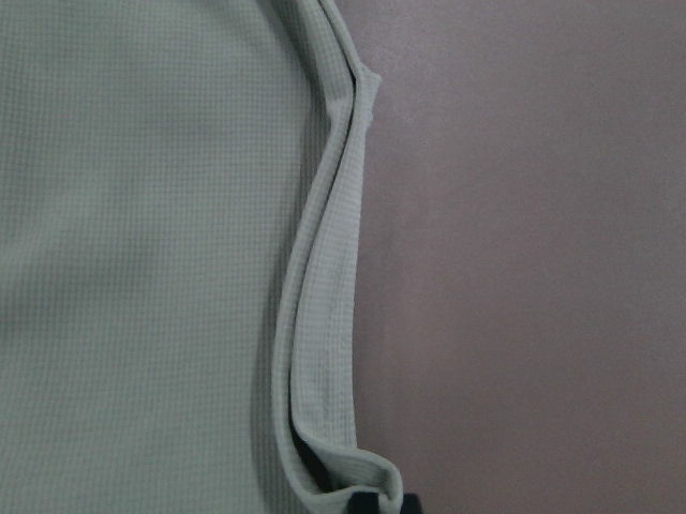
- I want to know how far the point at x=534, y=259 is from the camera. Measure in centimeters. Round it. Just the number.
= 22
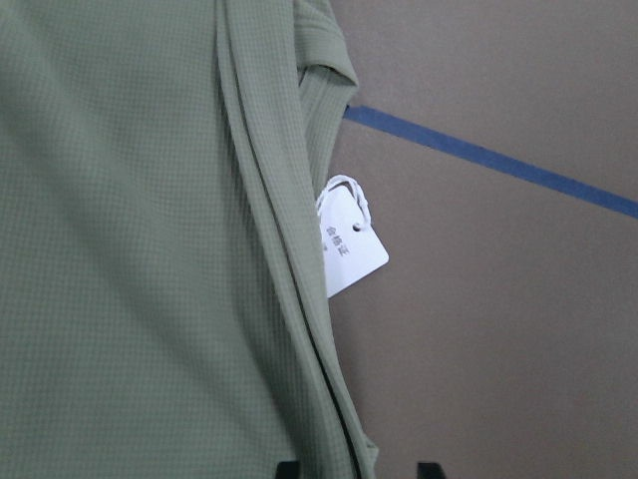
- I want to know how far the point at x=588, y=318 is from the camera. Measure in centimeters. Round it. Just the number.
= 23
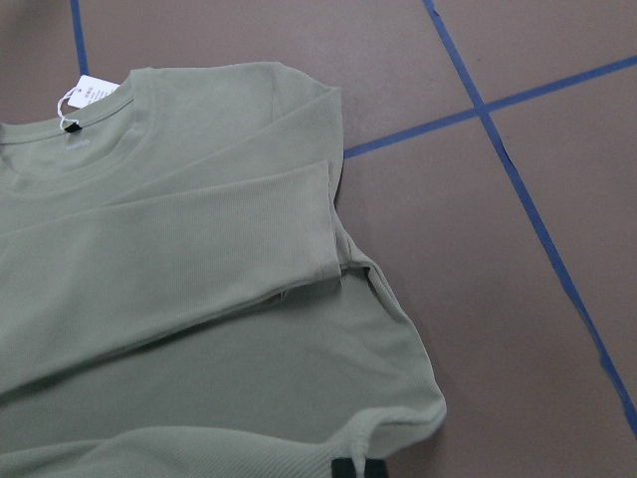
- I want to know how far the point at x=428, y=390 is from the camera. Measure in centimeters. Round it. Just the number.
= 39
